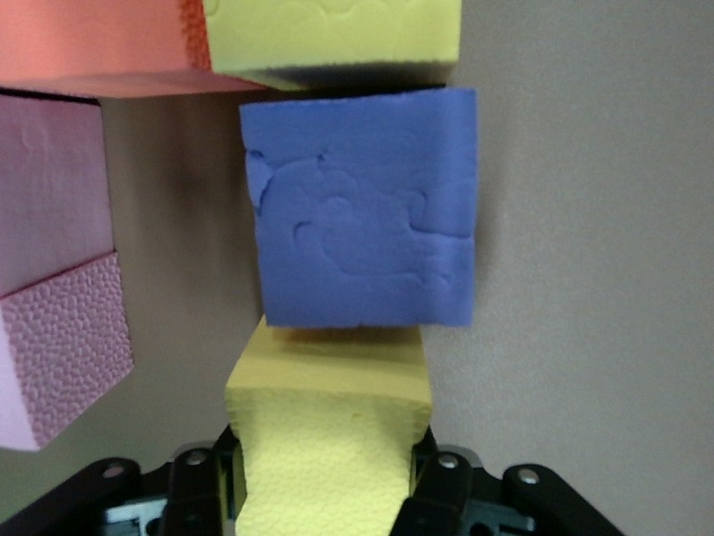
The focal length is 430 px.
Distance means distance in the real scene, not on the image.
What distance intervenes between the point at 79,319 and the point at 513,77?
18.8 cm

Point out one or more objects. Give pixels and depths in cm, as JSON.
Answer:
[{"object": "purple block", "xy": [363, 212], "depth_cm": 11.2}, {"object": "yellow block", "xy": [331, 430], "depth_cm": 11.9}]

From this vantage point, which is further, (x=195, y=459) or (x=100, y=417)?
(x=100, y=417)

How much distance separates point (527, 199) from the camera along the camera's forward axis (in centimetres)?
16.0

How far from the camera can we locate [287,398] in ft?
0.380

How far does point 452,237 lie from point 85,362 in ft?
0.520

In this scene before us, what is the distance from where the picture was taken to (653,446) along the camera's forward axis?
0.603 feet

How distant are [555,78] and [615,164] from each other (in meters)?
0.037

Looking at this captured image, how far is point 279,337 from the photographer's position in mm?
134

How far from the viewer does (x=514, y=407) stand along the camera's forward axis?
7.38 inches

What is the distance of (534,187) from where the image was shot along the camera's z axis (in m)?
0.158

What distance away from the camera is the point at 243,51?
0.337ft

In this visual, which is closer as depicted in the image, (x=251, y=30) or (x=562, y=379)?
(x=251, y=30)

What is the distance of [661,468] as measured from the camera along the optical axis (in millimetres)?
187

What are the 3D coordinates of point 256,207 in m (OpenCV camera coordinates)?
(-0.027, -0.017, 0.113)

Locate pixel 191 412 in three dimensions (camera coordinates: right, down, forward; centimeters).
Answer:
(-8.4, 6.9, 21.3)

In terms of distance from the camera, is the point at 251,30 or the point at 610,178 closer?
the point at 251,30

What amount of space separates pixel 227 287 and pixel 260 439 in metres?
0.085
